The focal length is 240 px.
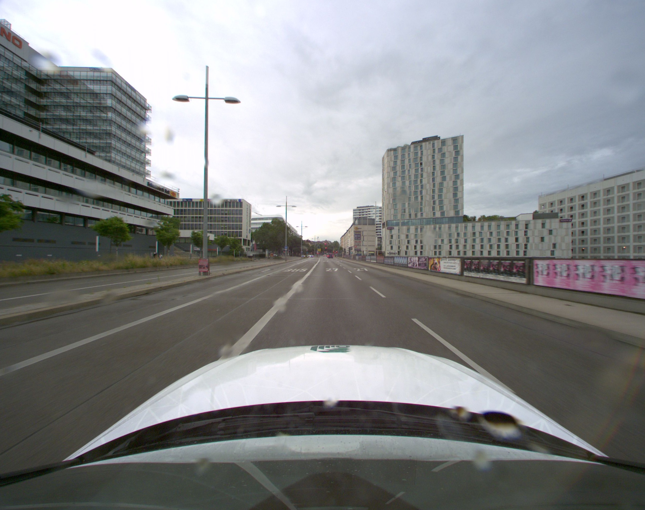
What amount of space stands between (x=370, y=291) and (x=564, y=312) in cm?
561

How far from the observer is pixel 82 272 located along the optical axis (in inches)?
777

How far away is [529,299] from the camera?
712 centimetres

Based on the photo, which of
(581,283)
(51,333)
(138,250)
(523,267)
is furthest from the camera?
(138,250)

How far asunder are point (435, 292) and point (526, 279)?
118 inches

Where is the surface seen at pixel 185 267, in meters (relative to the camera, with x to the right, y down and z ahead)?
(-19.43, 1.89, 33.01)

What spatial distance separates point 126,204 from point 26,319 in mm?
55654

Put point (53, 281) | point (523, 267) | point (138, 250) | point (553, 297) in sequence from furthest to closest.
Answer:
1. point (138, 250)
2. point (53, 281)
3. point (523, 267)
4. point (553, 297)

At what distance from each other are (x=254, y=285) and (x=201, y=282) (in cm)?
403

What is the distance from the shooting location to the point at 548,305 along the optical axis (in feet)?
20.7

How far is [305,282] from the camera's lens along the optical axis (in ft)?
43.7

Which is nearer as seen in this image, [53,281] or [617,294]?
[617,294]

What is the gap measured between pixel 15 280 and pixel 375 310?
22.7 m

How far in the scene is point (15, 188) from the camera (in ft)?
100

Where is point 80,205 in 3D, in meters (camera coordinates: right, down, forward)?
(-39.67, -7.67, 38.80)

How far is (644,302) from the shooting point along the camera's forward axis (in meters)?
5.40

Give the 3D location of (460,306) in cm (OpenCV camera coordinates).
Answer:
(382, 149, 688)

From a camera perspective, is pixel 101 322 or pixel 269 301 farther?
pixel 269 301

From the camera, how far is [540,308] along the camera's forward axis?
5.96 metres

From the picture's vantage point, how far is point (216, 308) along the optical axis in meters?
7.00

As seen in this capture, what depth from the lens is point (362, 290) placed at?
32.6 feet

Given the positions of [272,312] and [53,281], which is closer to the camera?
[272,312]

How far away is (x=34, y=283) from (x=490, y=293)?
84.4 ft
